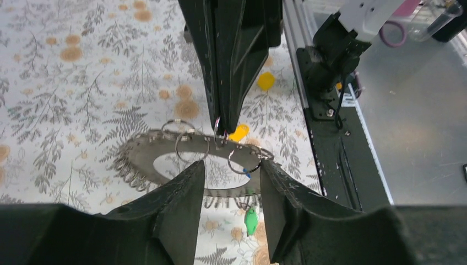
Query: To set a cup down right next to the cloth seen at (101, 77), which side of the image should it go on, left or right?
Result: left
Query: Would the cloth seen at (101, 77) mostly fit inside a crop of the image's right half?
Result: no
